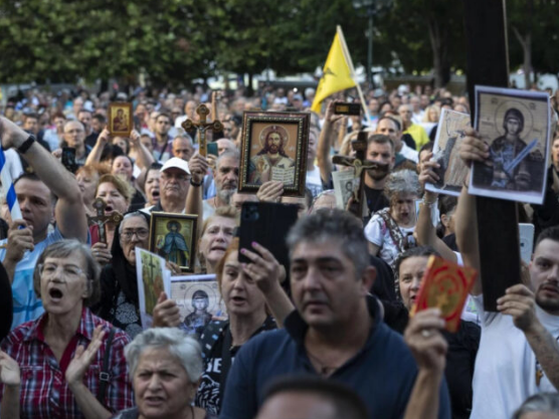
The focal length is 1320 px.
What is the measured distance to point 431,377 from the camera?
405 cm

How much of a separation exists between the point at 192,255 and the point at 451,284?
3833mm

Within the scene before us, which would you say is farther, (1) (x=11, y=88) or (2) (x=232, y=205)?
(1) (x=11, y=88)

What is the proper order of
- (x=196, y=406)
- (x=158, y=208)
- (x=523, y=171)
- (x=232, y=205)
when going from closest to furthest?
(x=523, y=171)
(x=196, y=406)
(x=232, y=205)
(x=158, y=208)

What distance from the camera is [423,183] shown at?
703cm

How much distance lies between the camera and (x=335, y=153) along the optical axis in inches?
609

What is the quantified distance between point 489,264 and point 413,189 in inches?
152

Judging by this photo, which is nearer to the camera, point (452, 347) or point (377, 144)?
point (452, 347)

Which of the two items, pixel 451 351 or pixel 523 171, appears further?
pixel 451 351

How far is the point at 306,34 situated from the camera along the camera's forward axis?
44.6 m

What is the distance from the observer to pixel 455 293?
13.7 ft

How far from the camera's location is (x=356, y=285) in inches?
172

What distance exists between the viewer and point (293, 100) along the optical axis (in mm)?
26376

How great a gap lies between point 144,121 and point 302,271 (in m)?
19.7

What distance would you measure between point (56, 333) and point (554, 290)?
2.41m

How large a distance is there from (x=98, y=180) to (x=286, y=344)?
6.38m

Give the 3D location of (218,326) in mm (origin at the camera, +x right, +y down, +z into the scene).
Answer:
(-290, 555, 6261)

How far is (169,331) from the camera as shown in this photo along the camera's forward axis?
5.56m

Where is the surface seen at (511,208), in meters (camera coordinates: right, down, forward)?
(0.89, 0.00, 5.07)

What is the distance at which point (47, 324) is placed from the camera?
647cm

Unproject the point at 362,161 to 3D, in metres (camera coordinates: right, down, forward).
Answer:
(0.57, -0.33, 9.03)

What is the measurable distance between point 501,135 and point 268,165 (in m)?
3.32

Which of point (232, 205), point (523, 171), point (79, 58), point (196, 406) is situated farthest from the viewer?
point (79, 58)
